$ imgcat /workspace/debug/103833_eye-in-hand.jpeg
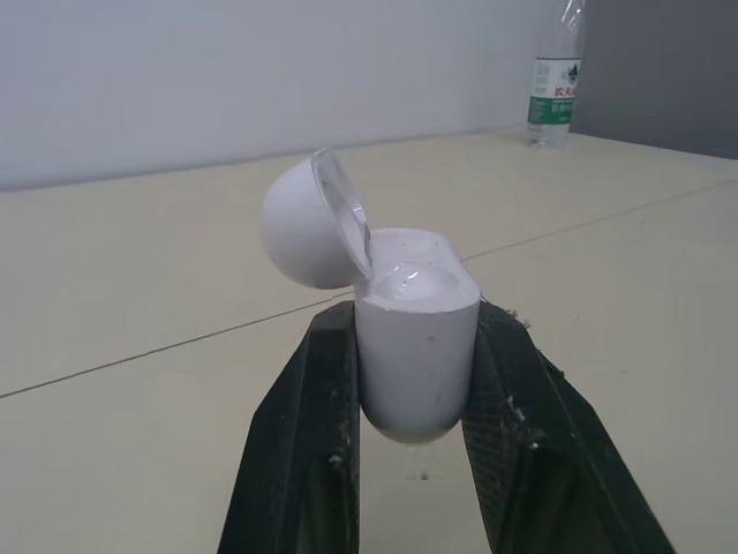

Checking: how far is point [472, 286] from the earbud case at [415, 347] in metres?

about 0.015 metres

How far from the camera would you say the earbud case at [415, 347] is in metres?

about 0.070 metres

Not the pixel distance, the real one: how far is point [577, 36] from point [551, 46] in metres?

about 0.037 metres

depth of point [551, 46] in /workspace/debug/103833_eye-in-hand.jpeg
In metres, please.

about 0.661 metres

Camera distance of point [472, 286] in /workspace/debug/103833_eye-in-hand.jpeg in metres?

about 0.076 metres

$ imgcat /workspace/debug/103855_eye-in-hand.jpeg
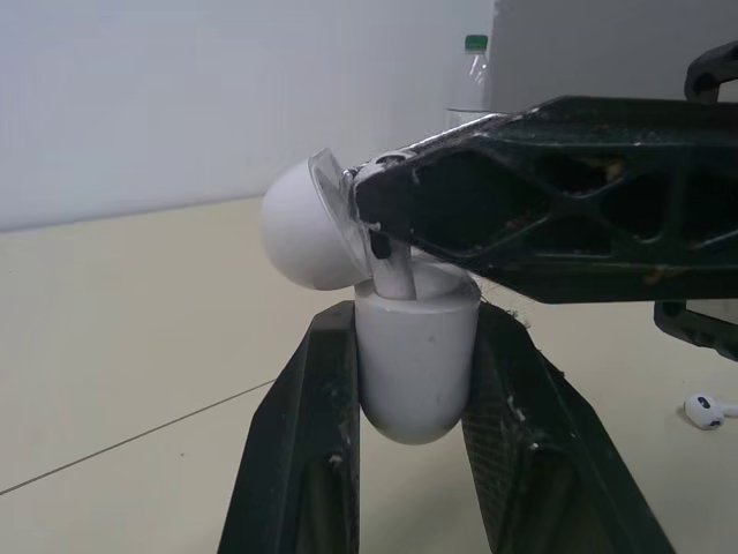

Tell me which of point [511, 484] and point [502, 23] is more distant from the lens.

point [502, 23]

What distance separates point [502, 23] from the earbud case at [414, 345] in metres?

about 0.985 metres

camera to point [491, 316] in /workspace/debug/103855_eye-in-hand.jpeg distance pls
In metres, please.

about 0.079 metres

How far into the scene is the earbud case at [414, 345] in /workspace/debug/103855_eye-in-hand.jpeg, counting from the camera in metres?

about 0.071 metres

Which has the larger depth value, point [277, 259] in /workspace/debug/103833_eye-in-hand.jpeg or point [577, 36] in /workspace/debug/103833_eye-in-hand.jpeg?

point [577, 36] in /workspace/debug/103833_eye-in-hand.jpeg

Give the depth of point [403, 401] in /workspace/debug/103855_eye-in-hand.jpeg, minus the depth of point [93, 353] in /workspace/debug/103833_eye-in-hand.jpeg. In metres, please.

-0.177 metres

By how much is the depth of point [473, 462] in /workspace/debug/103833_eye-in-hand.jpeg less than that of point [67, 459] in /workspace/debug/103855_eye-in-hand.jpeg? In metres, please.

0.118 metres

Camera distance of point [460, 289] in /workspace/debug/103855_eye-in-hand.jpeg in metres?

about 0.072 metres

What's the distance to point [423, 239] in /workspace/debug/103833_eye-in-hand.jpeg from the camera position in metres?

about 0.089 metres

